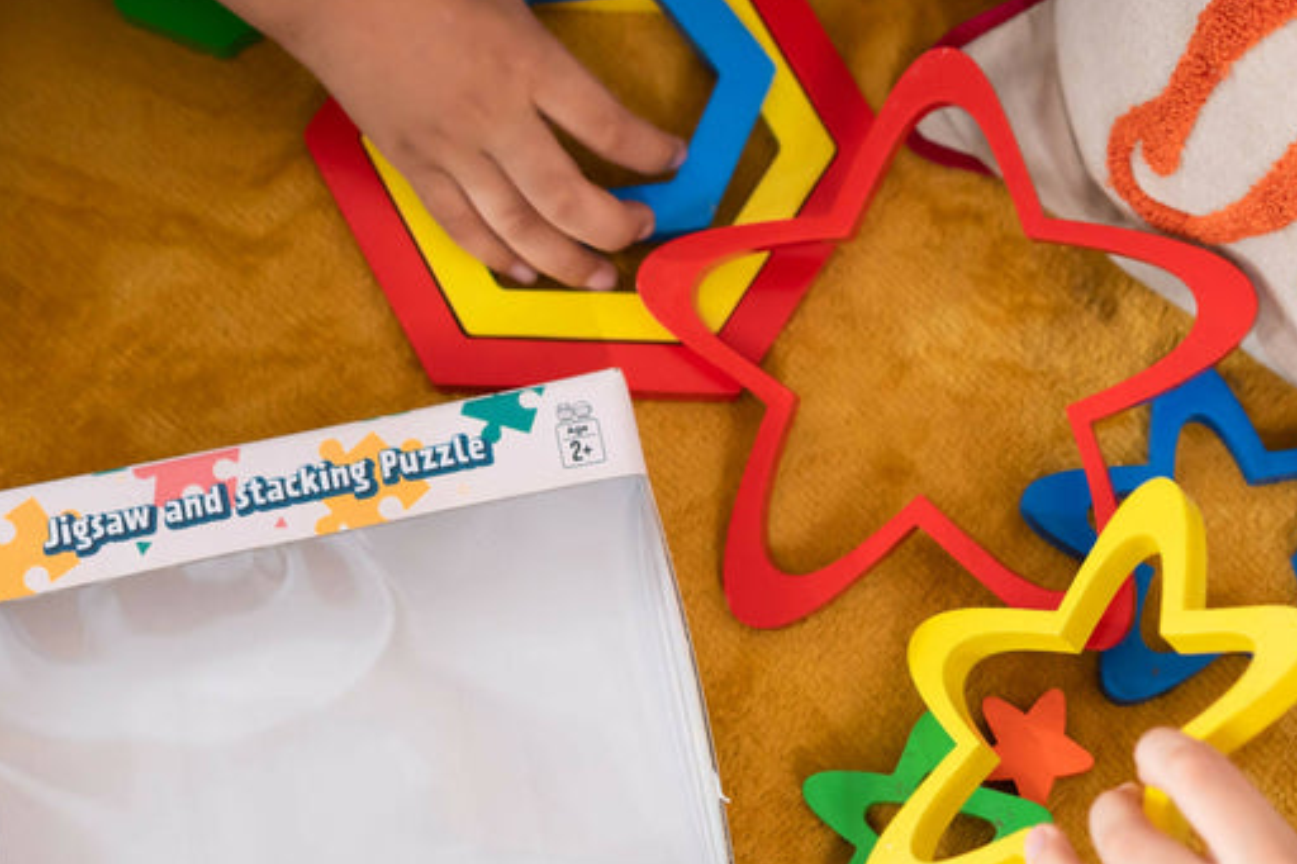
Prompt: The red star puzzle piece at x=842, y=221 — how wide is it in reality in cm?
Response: approx. 14.7 cm

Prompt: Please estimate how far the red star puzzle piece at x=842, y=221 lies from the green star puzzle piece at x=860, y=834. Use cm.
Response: approx. 17.5 cm

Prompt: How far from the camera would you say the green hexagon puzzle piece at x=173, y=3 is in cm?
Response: approx. 85.7 cm

